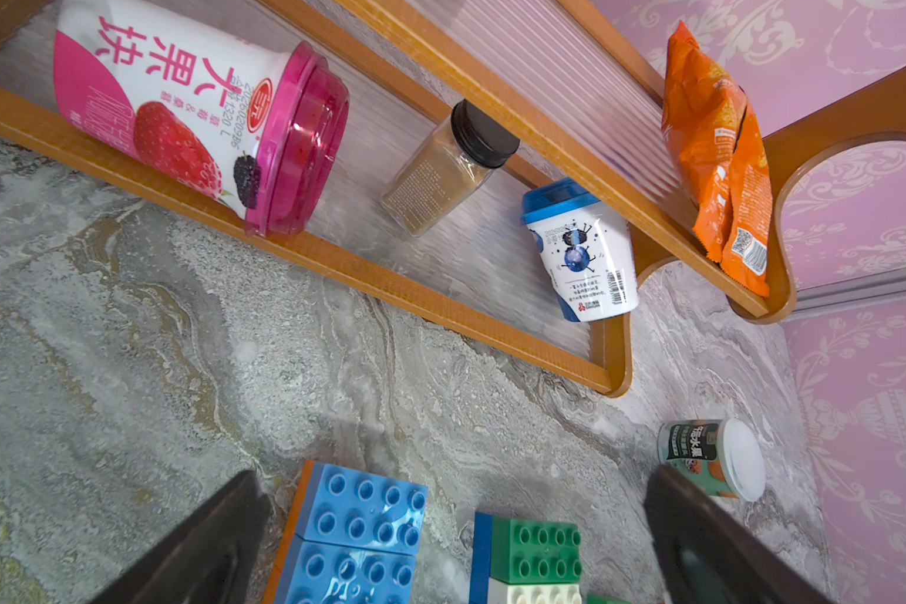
real length of the blue block at (361, 510) (inches)? Return JSON.
=> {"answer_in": 2.6}
So which is further, the blue block at (361, 510) or the blue slab at (482, 520)? Return JSON.
=> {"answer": "blue slab"}
Length of the straight line joining the blue block at (361, 510) and the orange snack bag at (710, 124) (inches)? Return JSON.
=> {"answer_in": 11.2}
